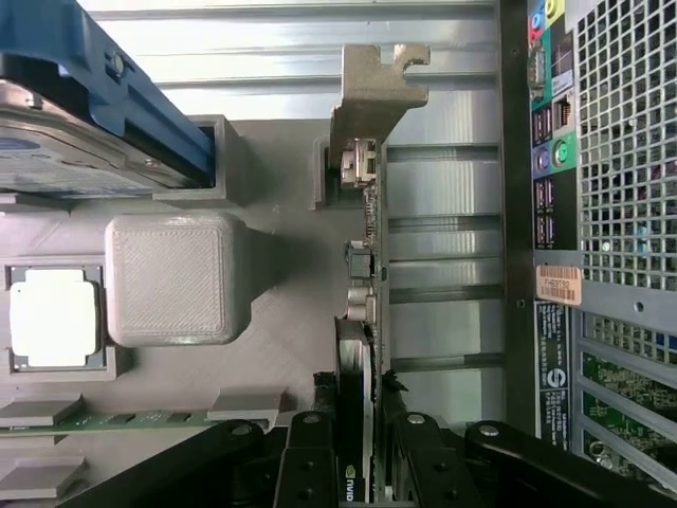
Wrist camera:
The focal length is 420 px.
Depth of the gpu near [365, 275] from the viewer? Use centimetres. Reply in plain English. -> In camera coordinates, the gpu near [365, 275] has a depth of 14.4 cm.
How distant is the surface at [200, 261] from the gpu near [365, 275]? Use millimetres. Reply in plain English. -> The segment joining the gpu near [365, 275] and the surface at [200, 261] has a length of 69 mm.
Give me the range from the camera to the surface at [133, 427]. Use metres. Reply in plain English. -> The camera is separated from the surface at [133, 427] by 0.205 m.
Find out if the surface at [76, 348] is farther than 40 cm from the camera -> no
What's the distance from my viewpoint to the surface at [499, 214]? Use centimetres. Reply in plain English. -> In this image, the depth of the surface at [499, 214] is roughly 23.5 cm.
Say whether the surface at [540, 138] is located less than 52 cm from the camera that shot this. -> yes
